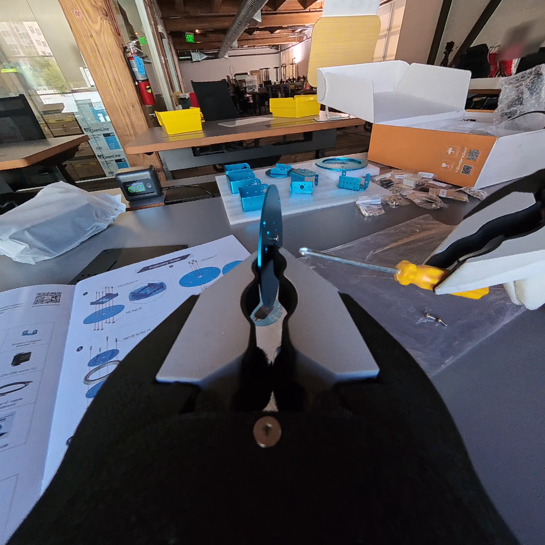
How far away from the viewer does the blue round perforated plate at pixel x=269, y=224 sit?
Looking through the camera, the blue round perforated plate at pixel x=269, y=224 is about 13.1 centimeters away.
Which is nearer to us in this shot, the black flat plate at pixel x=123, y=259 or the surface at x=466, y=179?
Comparing the black flat plate at pixel x=123, y=259 and the surface at x=466, y=179, the smaller distance from the camera belongs to the black flat plate at pixel x=123, y=259.
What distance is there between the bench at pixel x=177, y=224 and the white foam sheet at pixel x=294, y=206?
The vector from the bench at pixel x=177, y=224 to the white foam sheet at pixel x=294, y=206 has a length of 21.1 centimeters.
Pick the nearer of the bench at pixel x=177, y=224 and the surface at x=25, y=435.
Out of the bench at pixel x=177, y=224 and the surface at x=25, y=435, closest to the camera is the surface at x=25, y=435.
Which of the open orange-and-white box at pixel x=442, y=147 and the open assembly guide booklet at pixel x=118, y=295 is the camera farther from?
Between the open orange-and-white box at pixel x=442, y=147 and the open assembly guide booklet at pixel x=118, y=295, the object deeper in the scene is the open orange-and-white box.
